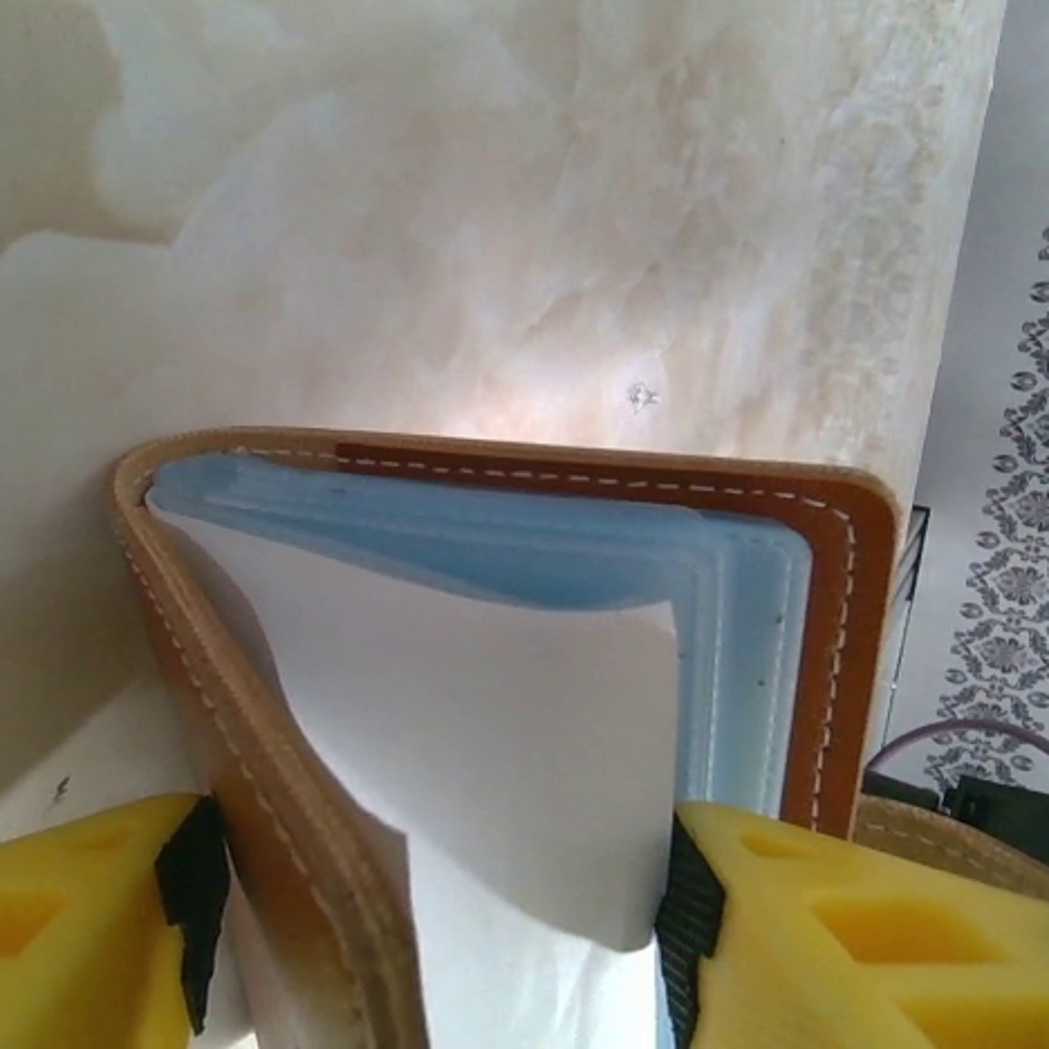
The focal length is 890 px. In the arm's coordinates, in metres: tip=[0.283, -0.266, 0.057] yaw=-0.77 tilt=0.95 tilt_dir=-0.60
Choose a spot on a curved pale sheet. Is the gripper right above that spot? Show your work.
Curved pale sheet: at (491, 736)
Where the gripper would land: (438, 840)
Offset right in the picture ≈ -0.001 m
Offset up in the picture ≈ 0.016 m
Picture right, in the arm's axes = (cos(yaw), sin(yaw)) = (cos(-0.77), sin(-0.77)) = (0.718, -0.696)
Picture up, in the arm's axes = (-sin(yaw), cos(yaw)) = (0.696, 0.718)
Move = offset right × picture right + offset up × picture up = -0.001 × (0.718, -0.696) + 0.016 × (0.696, 0.718) = (0.010, 0.012) m
New position = tip + move = (0.283, -0.266) + (0.010, 0.012) = (0.293, -0.254) m
Distance to move = √(0.010² + 0.012²) = 0.016 m
Lined up (within 0.02 m)? 0.016 < 0.02, so yes
